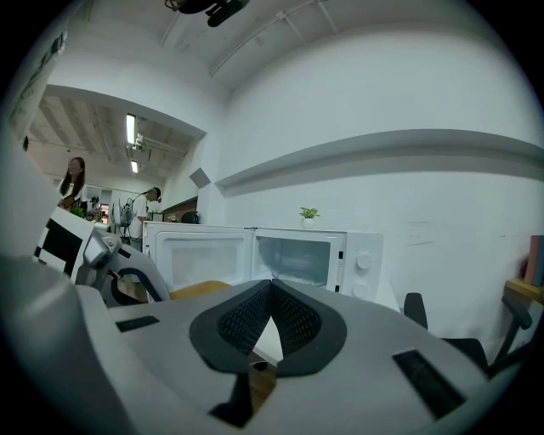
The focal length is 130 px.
**Question:** The microwave at pixel column 297, row 254 is how far from the camera? [centimeters] Return JSON.
**Answer:** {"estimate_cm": 67.0}

**Question:** Compute the depth of the surface at column 320, row 203 in camera coordinates. [centimeters] Return JSON.
**Answer:** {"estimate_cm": 77.3}

**Question:** Of the surface at column 286, row 119 and the surface at column 299, row 290, which one is farther from the camera? Return JSON.
**Answer:** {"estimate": "surface at column 286, row 119"}

